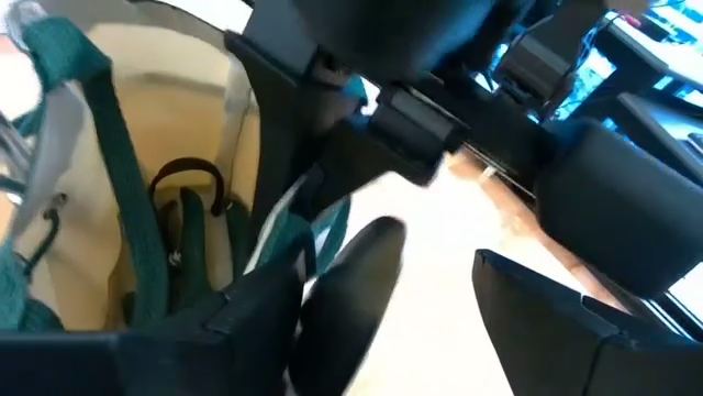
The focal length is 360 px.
- Checking: how far is the spot at pixel column 569, row 206 from my camera right now? Round it.
- I'd say 9 centimeters.
- Tell me how far into the scene the spot at pixel column 459, row 309 sits, measured from the camera. Round it.
- Estimated at 32 centimeters.
- Let me know whether the spot at pixel column 455, row 237 is farther from the camera than 20 centimeters.
- yes
- dist the spot at pixel column 576, row 156 to the spot at pixel column 455, row 237? Round it.
- About 29 centimeters apart.
- What's the distance to the spot at pixel column 269, row 89 from the camera position? Round it.
- Estimated at 10 centimeters.
